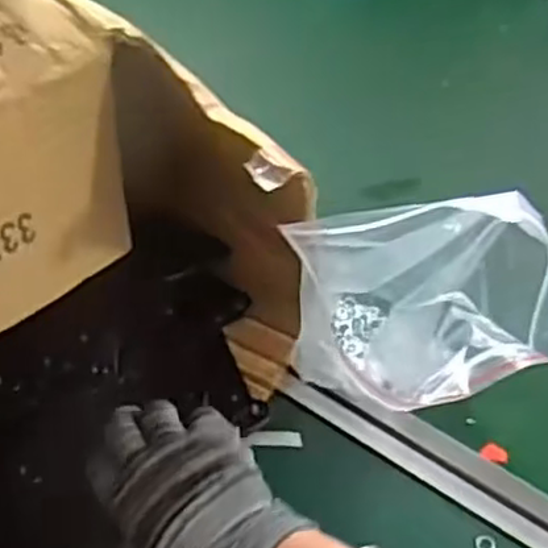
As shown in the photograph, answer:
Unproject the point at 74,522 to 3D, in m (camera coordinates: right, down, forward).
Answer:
(-0.122, 0.152, 0.518)

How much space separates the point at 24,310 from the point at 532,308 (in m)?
0.26

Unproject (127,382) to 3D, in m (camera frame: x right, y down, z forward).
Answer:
(-0.088, 0.066, 0.518)

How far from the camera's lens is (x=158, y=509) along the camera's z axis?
0.45m

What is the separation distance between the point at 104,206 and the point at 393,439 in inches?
9.93

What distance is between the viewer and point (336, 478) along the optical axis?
56.7 centimetres

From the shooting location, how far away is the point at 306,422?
1.945 feet

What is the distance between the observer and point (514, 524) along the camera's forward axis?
54.6 cm

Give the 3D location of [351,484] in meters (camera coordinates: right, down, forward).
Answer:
(0.051, 0.140, 0.565)

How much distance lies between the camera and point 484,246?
1.527ft

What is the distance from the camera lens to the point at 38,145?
424 millimetres

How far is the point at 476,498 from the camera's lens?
21.92 inches

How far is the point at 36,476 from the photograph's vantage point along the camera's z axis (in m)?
0.51

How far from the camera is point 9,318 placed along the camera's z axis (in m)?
0.44
